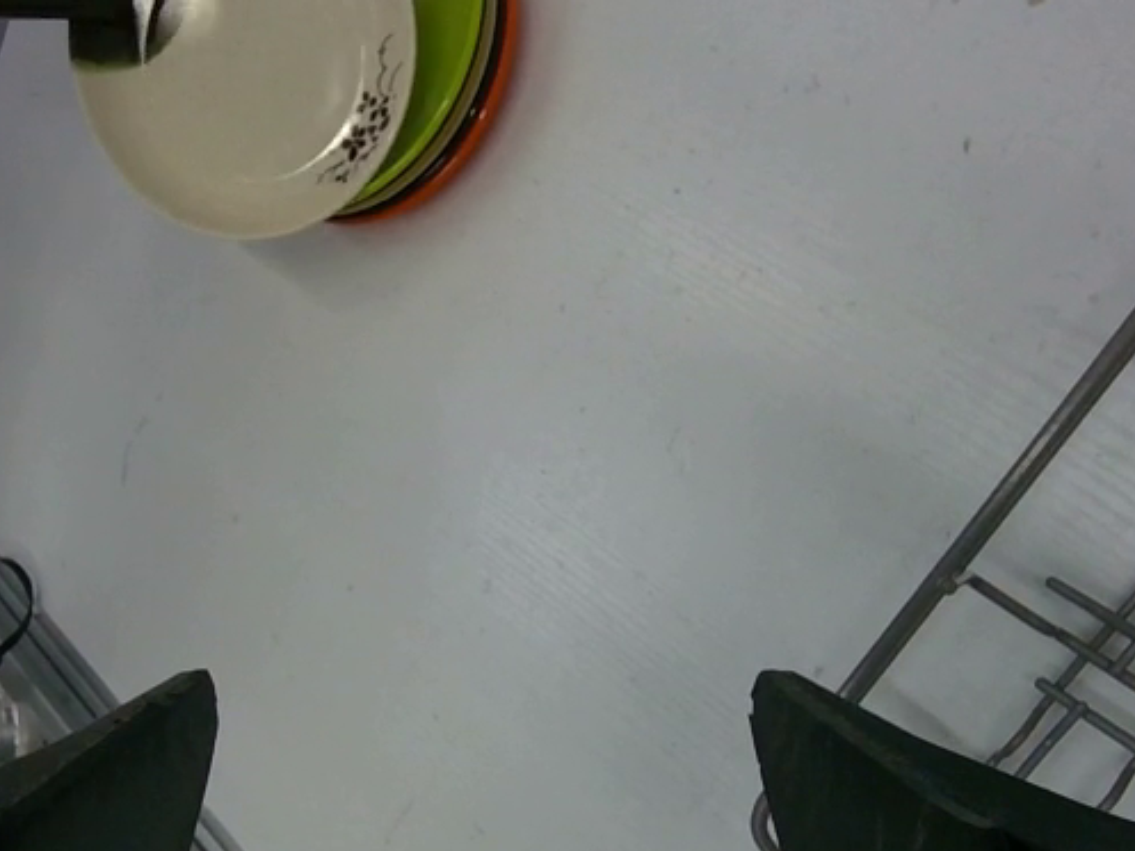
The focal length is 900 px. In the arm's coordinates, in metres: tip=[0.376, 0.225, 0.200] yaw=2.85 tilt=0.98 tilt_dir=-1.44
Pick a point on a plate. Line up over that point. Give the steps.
Plate: at (263, 115)
Where the gripper would land: (783, 622)
Offset right in the image ≈ -0.196 m
Offset up in the image ≈ 0.216 m
Image right, in the arm's axes = (cos(yaw), sin(yaw)) = (cos(2.85), sin(2.85)) = (-0.958, 0.287)
Image up, in the arm's axes = (-sin(yaw), cos(yaw)) = (-0.287, -0.958)
Move = offset right · image right + offset up · image up = -0.196 · (-0.958, 0.287) + 0.216 · (-0.287, -0.958) = (0.126, -0.263) m
Target = tip + move = (0.376, 0.225) + (0.126, -0.263) = (0.502, -0.038) m
Length of the move = √(0.126² + (-0.263)²) = 0.292 m
Lined up to begin with (within 0.02 m)? 0.292 ≥ 0.02, so no
